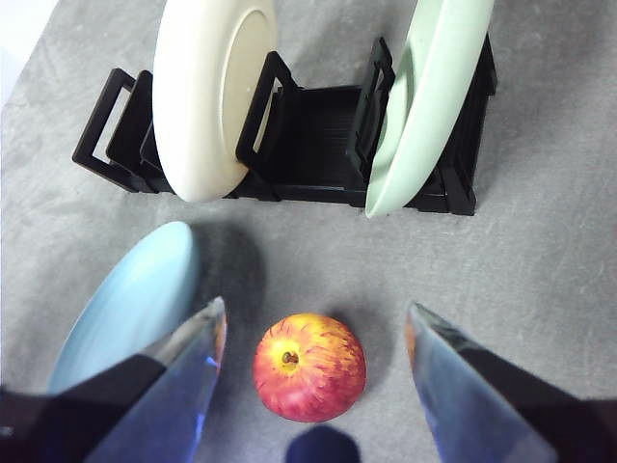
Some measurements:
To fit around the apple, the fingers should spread 75 millimeters.
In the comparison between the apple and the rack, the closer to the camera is the apple.
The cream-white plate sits 282 millimeters from the camera.
